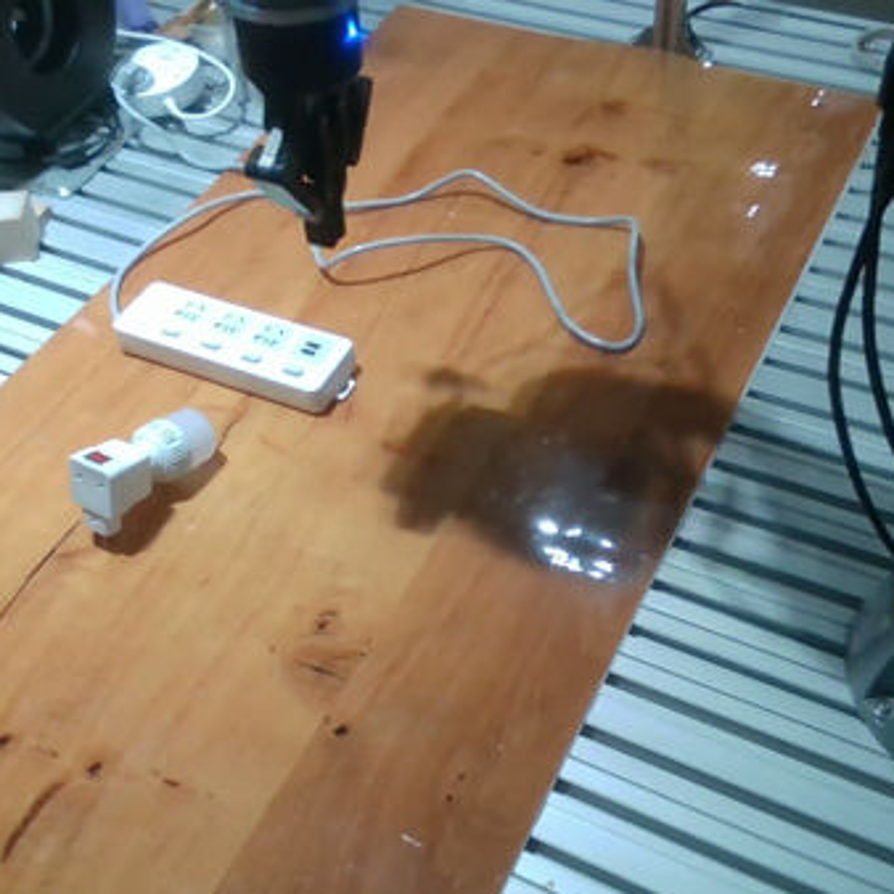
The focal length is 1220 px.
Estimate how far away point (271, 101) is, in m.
0.732
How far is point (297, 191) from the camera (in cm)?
76.3
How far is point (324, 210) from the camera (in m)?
0.807
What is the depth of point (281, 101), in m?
0.729
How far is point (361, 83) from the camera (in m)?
0.807
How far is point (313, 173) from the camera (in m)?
0.780
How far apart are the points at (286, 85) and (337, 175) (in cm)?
10.1
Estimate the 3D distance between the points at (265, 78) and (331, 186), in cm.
11.2
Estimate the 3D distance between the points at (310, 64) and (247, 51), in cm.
4.0
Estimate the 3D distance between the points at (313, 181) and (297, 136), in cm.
4.2
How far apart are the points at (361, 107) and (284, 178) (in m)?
0.101
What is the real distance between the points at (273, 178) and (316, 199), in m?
0.057
